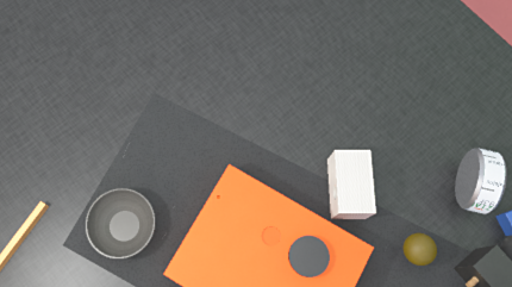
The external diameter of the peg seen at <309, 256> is 2 in.
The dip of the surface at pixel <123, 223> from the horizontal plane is 0 deg.
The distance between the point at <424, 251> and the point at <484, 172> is 5 in.
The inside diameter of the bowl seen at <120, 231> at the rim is 4 in.
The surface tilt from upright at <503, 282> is 90 deg.
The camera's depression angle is 74 deg.
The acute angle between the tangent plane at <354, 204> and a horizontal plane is 0 deg.
